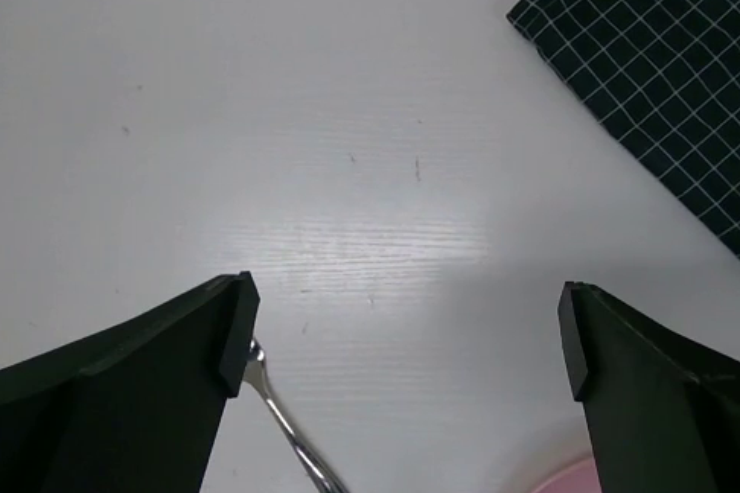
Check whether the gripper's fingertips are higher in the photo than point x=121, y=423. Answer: Yes.
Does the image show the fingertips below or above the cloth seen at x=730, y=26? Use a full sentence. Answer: In the image, the fingertips are below the cloth seen at x=730, y=26.
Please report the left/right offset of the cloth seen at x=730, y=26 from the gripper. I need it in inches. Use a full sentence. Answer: To line the gripper up with the cloth seen at x=730, y=26, it needs to move 7.7 inches right.
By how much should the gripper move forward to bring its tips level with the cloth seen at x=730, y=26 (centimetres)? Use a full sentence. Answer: The forward distance from the fingertips along the tool axis to the cloth seen at x=730, y=26 is 25.7 centimetres.
